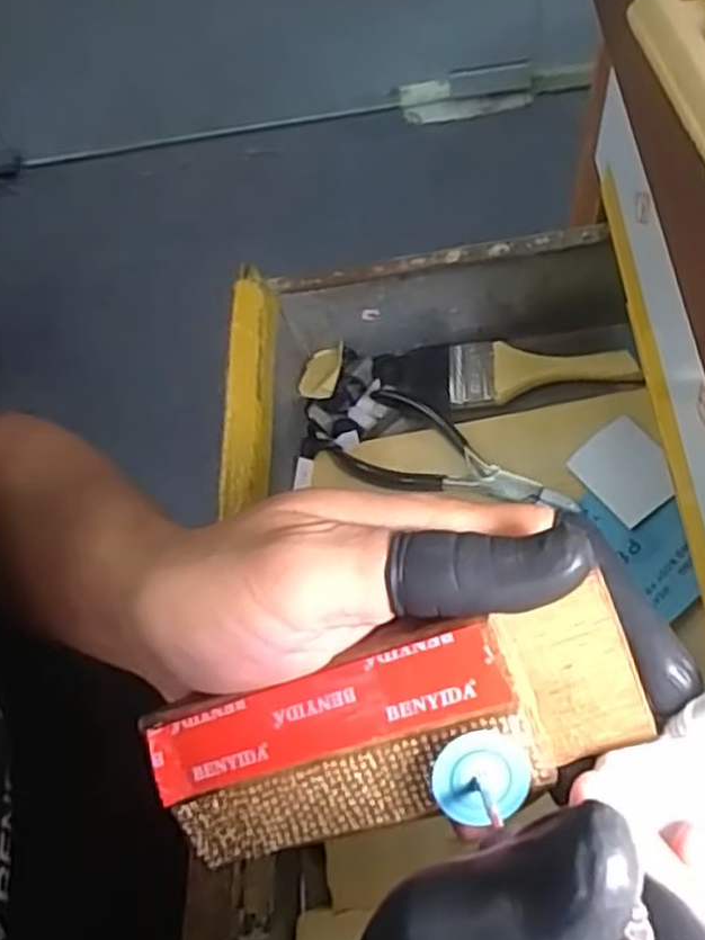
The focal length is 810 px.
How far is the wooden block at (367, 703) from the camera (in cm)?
21.0
